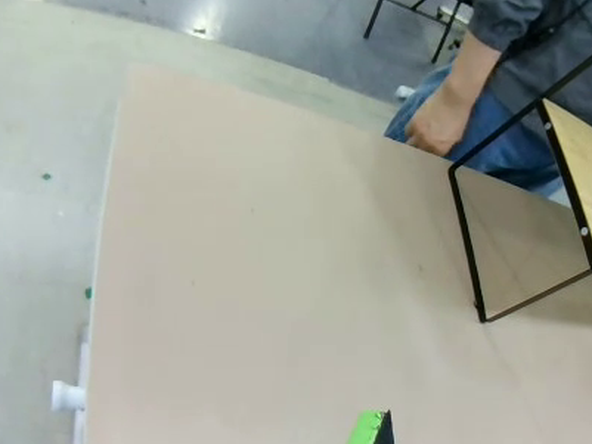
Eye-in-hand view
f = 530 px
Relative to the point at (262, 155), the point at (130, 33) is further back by 1012mm.
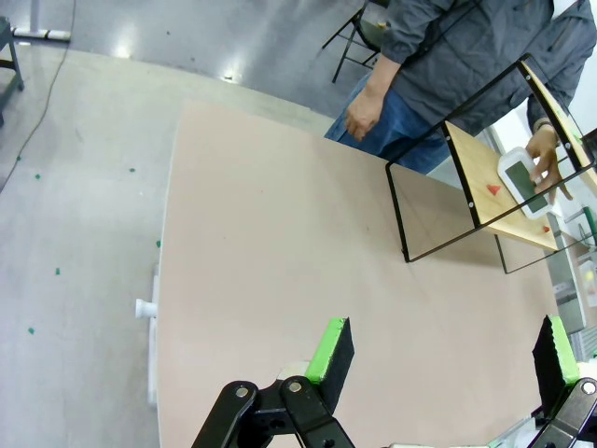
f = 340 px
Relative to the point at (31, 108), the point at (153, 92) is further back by 372mm.
